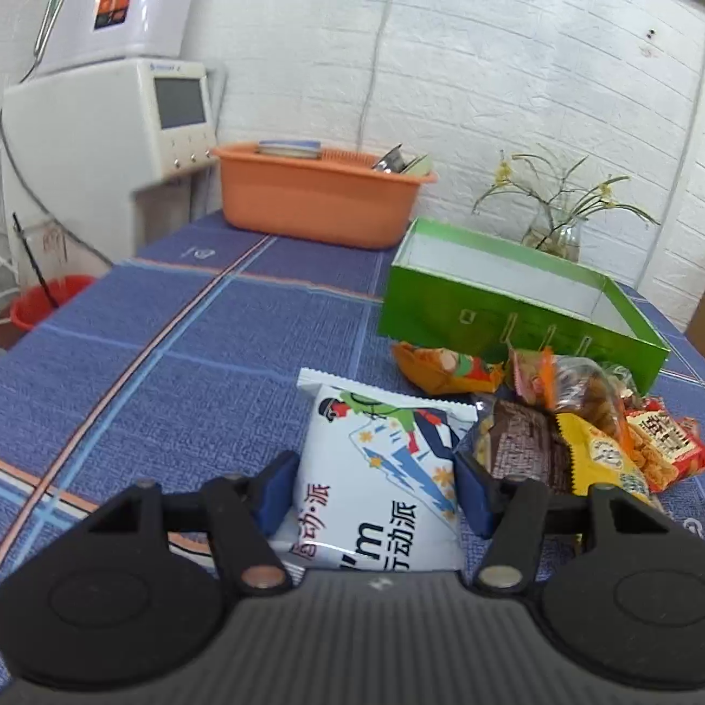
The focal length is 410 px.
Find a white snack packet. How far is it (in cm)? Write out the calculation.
Location: (383, 434)
Edge pixels: (298, 470), (454, 478)
Apparent size = sqrt((454 - 298)^2 + (478 - 470)^2) = 156 px
Actual size: about 5.2 cm
Distance = focal length * actual size / apparent size = 410 * 5.2 / 156 = 13.7 cm
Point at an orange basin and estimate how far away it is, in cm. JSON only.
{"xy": [316, 200], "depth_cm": 50.1}
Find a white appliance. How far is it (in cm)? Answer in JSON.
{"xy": [111, 119], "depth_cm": 44.2}
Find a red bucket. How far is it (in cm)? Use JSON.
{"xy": [40, 300], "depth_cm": 47.5}
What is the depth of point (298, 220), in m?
0.525
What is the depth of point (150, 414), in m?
0.231
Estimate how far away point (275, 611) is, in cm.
5.0
